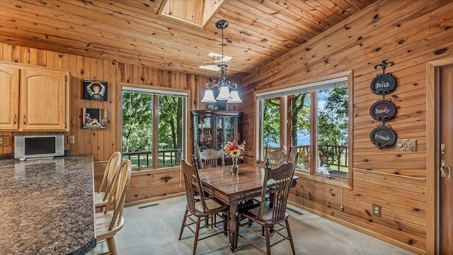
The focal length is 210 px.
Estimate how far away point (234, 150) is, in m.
2.791
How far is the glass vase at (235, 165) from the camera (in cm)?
288.1
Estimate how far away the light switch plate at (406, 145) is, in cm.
248.4
